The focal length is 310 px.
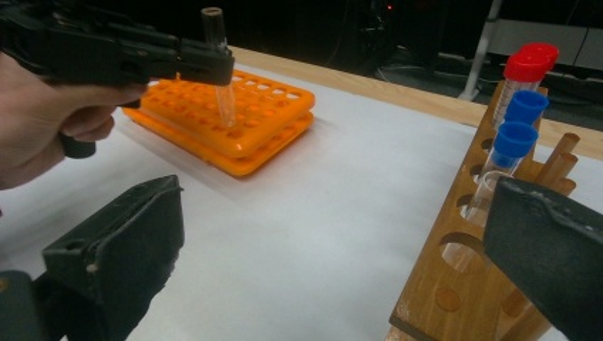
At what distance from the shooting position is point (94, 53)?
184 mm

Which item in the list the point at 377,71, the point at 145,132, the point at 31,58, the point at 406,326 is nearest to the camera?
the point at 406,326

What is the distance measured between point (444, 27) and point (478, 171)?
153.6cm

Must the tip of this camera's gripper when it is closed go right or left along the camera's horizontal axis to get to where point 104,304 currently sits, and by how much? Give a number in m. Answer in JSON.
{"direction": "left", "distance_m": 0.046}

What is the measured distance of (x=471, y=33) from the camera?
6.025 feet

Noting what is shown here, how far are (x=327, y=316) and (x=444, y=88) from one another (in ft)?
5.868

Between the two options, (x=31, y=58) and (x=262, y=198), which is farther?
(x=262, y=198)

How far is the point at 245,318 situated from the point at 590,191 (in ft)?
1.030

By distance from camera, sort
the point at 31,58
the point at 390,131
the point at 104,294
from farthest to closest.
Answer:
the point at 390,131 → the point at 31,58 → the point at 104,294

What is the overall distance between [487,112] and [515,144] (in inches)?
3.89

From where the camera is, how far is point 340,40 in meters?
1.520

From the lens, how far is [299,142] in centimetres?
35.6

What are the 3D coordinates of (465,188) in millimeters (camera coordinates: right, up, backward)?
(91, -10, -170)

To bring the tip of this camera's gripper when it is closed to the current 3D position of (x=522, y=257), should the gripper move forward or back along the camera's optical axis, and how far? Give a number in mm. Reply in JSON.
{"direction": "back", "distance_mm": 38}

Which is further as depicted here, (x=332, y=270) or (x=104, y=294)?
(x=332, y=270)

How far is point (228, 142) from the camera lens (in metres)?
0.283

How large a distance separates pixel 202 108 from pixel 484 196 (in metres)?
0.281

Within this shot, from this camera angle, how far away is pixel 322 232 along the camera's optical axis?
259 mm

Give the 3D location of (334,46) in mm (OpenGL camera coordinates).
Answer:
(171, 622, -1550)

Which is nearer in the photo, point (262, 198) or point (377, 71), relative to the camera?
point (262, 198)

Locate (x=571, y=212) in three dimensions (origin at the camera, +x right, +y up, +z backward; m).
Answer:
(0.058, -0.009, -0.065)

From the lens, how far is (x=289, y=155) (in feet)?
1.116

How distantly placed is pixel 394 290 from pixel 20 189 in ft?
1.260

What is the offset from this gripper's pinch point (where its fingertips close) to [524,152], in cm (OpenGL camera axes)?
(9.7, 1.5, -3.3)

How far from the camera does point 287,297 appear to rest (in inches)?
8.57

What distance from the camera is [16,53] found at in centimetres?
17.7

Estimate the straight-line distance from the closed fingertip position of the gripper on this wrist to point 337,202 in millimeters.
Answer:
174
